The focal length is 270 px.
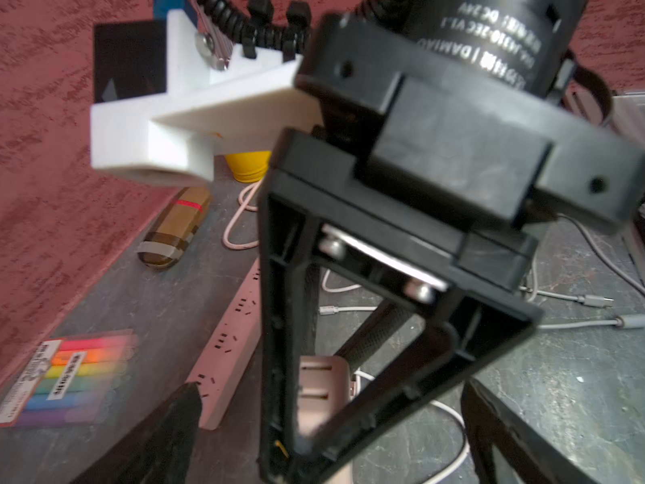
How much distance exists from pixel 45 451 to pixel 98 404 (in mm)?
65

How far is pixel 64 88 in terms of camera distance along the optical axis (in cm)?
39.7

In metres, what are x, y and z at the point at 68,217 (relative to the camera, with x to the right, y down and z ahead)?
(-0.383, -0.035, 0.420)

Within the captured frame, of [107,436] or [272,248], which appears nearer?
[272,248]

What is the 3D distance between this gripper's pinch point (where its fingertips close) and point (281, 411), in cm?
2.5

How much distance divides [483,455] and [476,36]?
0.361 feet

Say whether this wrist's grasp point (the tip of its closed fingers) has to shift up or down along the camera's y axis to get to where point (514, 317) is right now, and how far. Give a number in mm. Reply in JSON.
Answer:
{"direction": "up", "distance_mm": 36}

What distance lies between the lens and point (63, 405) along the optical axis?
307 mm

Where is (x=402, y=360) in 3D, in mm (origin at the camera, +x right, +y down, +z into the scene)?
(20, 28, 69)

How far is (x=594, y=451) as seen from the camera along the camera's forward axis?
210 mm

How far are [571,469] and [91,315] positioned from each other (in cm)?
51.9

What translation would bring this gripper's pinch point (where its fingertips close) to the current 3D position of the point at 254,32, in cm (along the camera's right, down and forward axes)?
(-2.7, -12.1, 0.3)

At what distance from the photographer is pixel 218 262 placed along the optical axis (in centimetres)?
41.7

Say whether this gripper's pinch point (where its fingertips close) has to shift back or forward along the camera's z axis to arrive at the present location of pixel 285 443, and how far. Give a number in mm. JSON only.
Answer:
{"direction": "back", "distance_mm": 21}

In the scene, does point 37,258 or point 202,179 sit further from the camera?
point 37,258

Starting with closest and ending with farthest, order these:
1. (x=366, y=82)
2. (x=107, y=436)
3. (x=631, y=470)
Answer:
(x=366, y=82)
(x=631, y=470)
(x=107, y=436)

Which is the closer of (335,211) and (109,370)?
(335,211)

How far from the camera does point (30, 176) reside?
375 millimetres

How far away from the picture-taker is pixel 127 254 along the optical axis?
1.542 ft

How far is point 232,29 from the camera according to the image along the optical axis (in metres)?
0.100

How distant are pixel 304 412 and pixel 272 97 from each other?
9.3 cm

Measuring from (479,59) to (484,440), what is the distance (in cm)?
9.9

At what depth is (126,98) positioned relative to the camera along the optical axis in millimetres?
86

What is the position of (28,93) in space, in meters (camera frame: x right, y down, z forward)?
(-0.385, -0.182, 0.364)

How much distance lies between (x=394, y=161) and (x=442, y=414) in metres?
0.271

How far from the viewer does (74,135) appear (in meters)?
0.415

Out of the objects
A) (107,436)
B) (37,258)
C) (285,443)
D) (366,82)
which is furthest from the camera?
(37,258)
